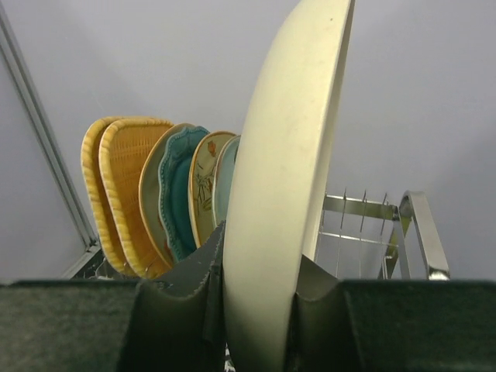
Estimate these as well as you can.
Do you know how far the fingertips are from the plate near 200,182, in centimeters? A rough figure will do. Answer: Around 19 centimeters, I'd say.
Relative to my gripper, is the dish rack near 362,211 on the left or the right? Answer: right
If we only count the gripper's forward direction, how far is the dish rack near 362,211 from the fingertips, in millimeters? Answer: About 202 millimeters.
